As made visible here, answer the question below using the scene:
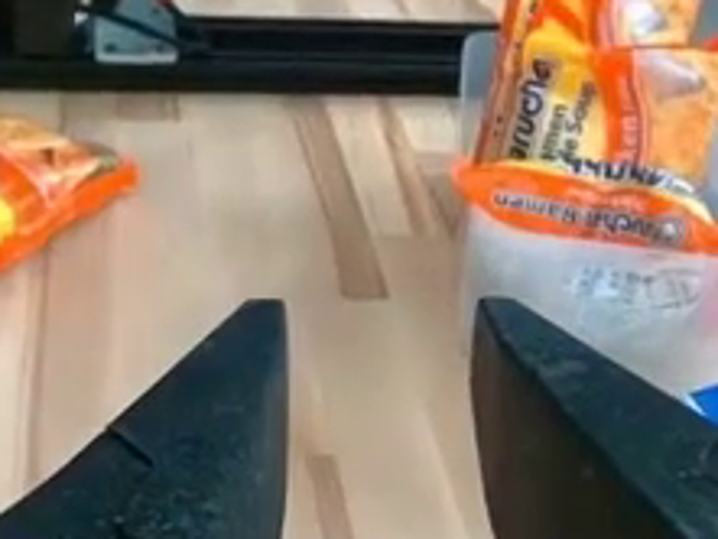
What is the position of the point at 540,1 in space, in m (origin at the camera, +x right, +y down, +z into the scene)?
(0.088, -0.132, 0.515)

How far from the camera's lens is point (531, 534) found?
0.090 m

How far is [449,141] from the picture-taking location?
64.1 centimetres

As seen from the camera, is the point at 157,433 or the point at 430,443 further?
the point at 430,443

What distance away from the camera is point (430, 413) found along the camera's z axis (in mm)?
459

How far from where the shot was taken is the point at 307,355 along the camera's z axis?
0.476m

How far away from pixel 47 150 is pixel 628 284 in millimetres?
286

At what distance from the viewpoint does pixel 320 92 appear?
667mm

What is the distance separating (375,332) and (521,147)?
0.374 ft

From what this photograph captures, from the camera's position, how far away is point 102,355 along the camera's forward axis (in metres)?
0.459

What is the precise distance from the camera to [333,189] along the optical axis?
0.583 m

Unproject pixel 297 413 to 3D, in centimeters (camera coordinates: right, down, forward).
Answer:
(-2.7, 5.9, 44.9)

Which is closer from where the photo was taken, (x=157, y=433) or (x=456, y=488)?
(x=157, y=433)

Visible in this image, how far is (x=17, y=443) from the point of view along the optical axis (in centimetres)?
41.6

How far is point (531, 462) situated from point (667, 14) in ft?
1.551

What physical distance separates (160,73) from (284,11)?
0.139 m

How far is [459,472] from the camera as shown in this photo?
436mm

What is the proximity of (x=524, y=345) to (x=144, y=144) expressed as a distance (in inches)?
20.70

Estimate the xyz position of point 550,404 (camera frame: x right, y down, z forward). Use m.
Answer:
(0.015, 0.010, 0.083)
